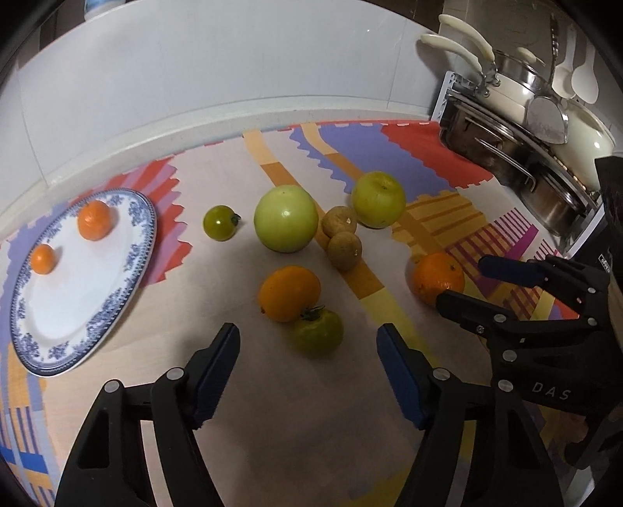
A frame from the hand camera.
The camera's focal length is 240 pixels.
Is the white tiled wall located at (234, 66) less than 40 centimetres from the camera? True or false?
True
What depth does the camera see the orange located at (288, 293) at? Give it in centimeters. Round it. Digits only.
13
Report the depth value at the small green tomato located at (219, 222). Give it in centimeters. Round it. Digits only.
17
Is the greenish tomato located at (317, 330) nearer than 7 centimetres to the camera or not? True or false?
False
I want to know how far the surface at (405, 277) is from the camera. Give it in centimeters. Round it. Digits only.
18
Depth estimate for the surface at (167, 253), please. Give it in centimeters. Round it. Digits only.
17
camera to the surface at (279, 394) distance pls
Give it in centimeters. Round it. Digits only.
12
